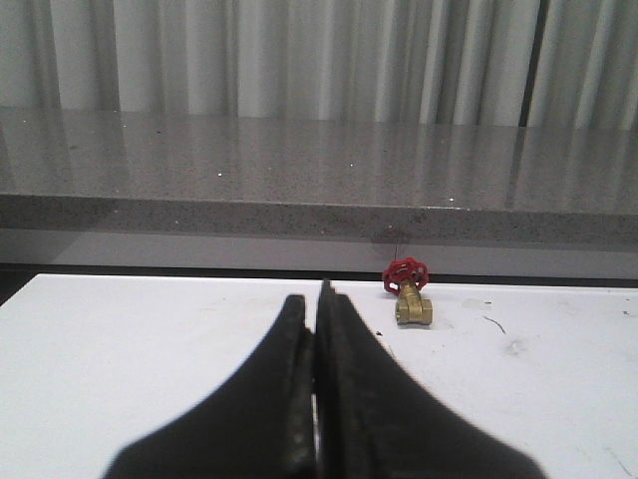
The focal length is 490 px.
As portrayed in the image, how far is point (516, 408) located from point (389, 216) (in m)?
0.242

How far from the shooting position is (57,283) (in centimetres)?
55.4

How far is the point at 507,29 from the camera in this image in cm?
110.0

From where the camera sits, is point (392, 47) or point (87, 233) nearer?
point (87, 233)

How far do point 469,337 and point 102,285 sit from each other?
1.310 feet

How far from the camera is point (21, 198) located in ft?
1.799

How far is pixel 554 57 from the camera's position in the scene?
1.126 m

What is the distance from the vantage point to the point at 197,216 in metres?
0.561

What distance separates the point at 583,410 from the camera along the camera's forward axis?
39.1cm

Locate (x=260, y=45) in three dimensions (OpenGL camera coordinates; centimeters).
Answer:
(-13.0, 37.8, -108.0)

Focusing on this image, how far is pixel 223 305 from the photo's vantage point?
0.522 metres

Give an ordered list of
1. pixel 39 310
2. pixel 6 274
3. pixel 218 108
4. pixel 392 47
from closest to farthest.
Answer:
1. pixel 39 310
2. pixel 6 274
3. pixel 392 47
4. pixel 218 108

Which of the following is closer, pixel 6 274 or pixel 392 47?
pixel 6 274

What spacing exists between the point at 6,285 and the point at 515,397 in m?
0.534

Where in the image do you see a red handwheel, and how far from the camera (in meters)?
[406, 271], 0.534 meters

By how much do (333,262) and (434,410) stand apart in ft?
1.703

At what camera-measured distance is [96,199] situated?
1.809ft

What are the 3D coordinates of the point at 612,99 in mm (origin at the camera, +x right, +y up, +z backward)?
(694, 279, -1168)
